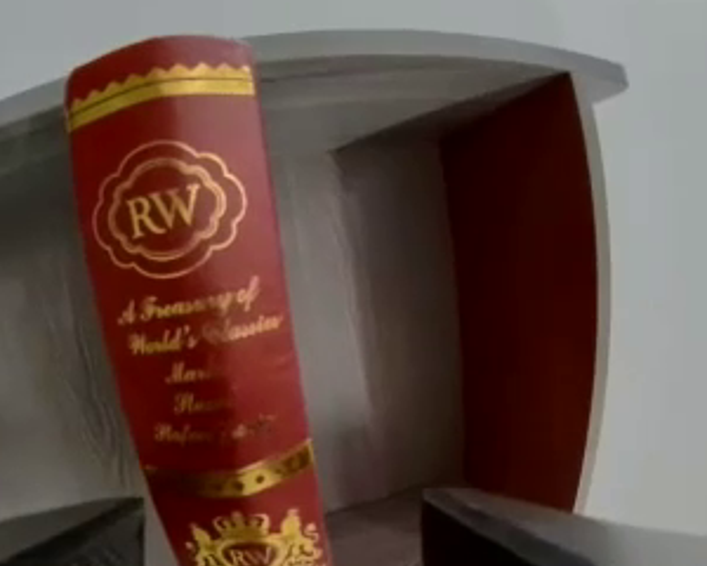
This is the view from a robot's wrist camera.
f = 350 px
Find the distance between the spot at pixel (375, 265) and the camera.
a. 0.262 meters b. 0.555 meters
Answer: a
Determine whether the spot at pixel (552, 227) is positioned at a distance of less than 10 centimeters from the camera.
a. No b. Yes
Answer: a
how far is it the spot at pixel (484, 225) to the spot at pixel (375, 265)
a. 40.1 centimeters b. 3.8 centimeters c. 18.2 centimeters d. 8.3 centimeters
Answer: d
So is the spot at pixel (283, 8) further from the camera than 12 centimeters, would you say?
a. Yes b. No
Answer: a
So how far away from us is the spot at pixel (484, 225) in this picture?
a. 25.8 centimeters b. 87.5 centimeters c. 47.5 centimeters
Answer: a
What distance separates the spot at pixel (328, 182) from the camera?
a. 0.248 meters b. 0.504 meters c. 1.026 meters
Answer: a
